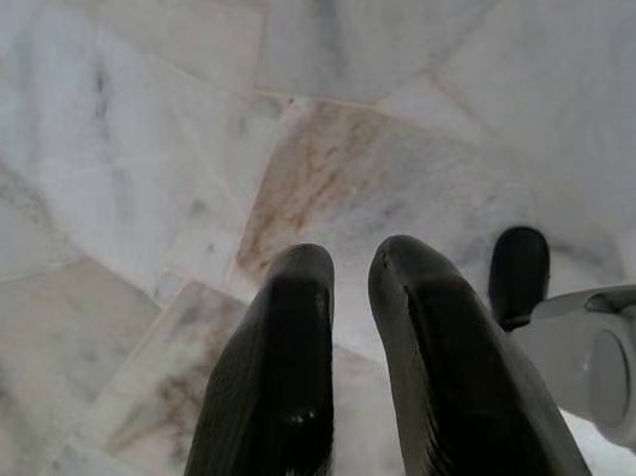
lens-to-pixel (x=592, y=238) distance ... 64.4 cm
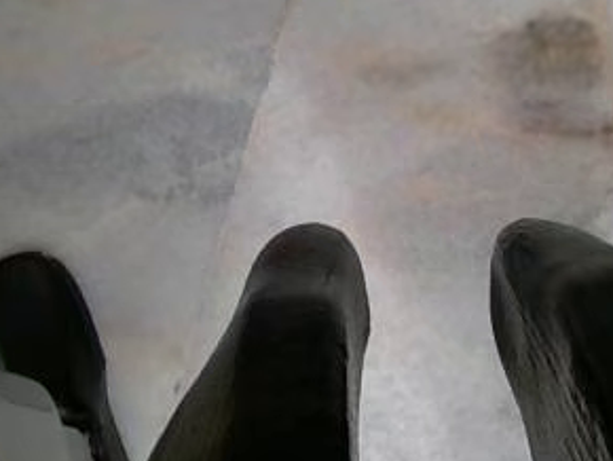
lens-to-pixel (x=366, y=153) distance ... 65.2 cm
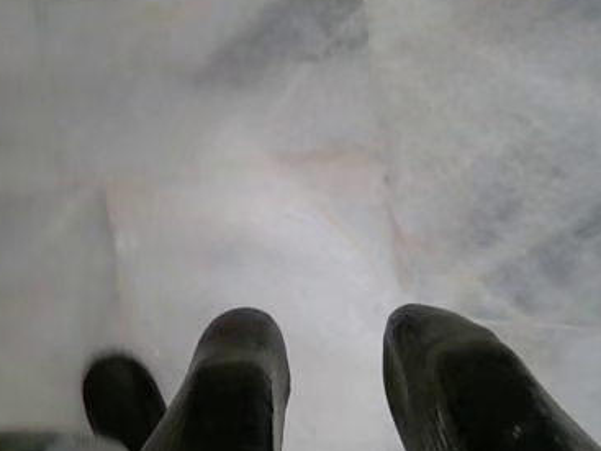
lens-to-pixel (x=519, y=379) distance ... 7.1 cm
